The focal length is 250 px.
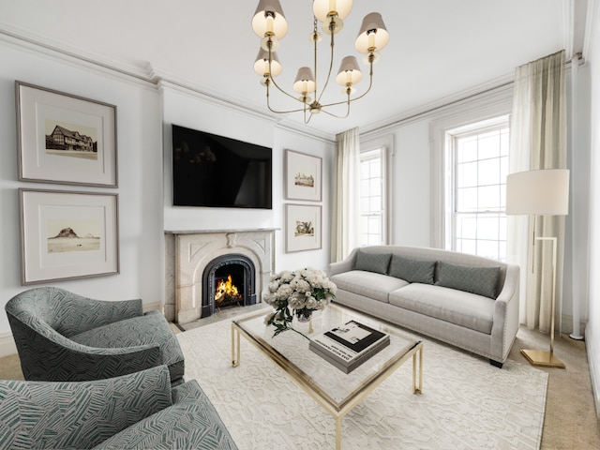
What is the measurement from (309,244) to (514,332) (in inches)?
122

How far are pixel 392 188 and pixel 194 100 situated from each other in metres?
3.32

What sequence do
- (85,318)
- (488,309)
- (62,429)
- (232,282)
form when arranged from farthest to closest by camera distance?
1. (232,282)
2. (488,309)
3. (85,318)
4. (62,429)

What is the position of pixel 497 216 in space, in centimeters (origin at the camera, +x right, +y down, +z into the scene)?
(266, -12, 336)

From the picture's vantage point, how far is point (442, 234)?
3699 millimetres

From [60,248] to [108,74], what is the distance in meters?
1.95

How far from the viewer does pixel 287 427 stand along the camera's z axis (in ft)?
5.08

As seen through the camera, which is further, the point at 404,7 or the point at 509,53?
the point at 509,53

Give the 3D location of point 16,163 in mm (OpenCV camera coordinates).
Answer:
(-2643, -572, 2326)

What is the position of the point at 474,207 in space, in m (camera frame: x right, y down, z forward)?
(2.50, -0.25, 3.57)

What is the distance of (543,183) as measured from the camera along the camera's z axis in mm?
2027

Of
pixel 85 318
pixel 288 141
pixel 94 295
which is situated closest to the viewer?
pixel 85 318

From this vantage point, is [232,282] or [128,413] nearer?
[128,413]

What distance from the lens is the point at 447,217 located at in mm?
3697

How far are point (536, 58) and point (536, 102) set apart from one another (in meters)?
0.46

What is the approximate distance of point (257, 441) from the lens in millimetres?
1454

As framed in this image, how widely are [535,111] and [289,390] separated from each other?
12.4ft

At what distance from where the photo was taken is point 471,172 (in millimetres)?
3600

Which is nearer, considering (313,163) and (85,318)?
(85,318)

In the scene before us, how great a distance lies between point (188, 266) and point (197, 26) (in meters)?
2.52

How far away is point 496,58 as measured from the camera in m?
2.71

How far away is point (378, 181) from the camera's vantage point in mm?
4695

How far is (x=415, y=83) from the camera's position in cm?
320
